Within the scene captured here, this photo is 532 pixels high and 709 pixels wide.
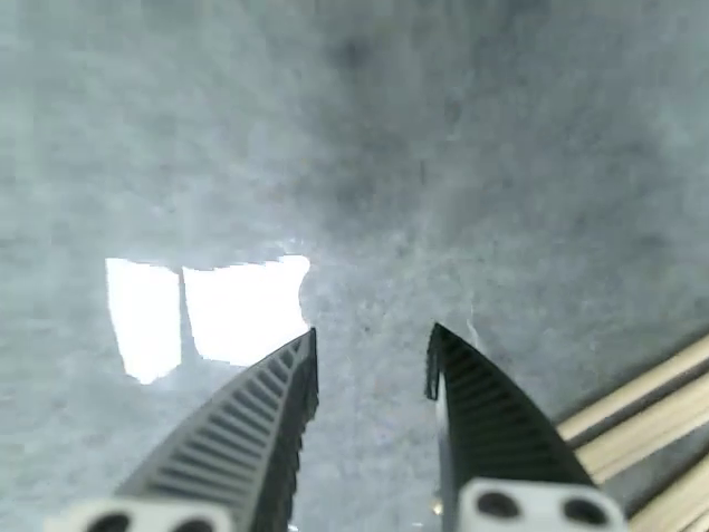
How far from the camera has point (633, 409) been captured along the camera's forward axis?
18.3 cm

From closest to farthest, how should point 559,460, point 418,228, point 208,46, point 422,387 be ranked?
point 559,460, point 208,46, point 418,228, point 422,387

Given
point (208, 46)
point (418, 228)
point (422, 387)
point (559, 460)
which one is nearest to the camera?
point (559, 460)

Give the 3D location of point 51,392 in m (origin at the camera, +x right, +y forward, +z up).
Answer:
(-0.107, 0.179, -0.045)

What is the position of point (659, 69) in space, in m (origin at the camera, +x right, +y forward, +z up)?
(0.084, 0.139, 0.054)

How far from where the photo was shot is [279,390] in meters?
0.11

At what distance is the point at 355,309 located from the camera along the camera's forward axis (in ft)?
0.55

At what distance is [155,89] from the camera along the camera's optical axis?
0.14 meters

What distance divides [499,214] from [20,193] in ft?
0.47

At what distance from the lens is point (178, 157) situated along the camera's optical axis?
14.7 cm

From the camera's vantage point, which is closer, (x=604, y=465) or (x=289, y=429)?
(x=289, y=429)

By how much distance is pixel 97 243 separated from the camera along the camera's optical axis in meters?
0.16

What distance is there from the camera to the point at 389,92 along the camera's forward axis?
141mm

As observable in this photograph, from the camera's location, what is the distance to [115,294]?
16.5cm

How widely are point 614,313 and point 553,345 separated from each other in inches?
0.87

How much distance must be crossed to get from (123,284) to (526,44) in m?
0.14

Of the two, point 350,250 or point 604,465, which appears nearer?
point 350,250

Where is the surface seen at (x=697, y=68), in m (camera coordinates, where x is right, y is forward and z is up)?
(0.094, 0.139, 0.054)

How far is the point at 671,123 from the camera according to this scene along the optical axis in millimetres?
145

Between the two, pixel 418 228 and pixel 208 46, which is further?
pixel 418 228

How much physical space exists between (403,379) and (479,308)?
0.04 m

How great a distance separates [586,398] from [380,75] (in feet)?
0.44

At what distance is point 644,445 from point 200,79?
19.4cm
